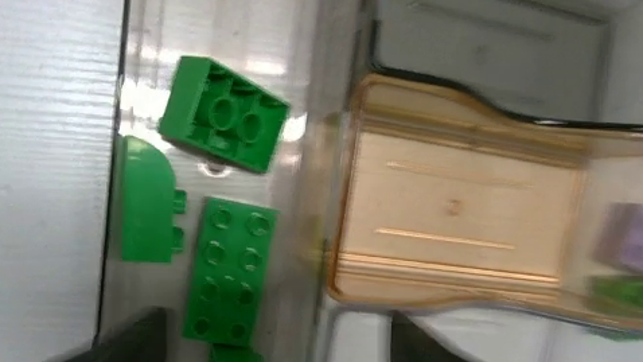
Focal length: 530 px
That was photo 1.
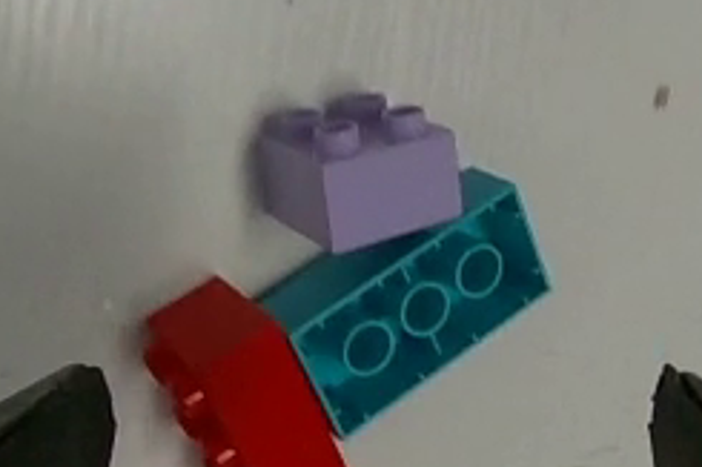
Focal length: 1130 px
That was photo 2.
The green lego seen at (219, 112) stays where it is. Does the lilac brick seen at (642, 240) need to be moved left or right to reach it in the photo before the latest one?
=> left
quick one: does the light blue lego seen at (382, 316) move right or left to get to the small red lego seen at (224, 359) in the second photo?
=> left
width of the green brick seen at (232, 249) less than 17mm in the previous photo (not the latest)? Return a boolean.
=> false
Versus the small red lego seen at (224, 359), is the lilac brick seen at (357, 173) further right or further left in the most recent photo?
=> right
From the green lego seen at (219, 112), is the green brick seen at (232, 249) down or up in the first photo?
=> down
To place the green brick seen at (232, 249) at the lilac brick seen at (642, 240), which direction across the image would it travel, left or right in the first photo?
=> right
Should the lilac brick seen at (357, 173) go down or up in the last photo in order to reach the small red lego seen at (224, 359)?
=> down
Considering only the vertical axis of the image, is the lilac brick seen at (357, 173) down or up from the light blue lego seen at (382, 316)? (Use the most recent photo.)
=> up
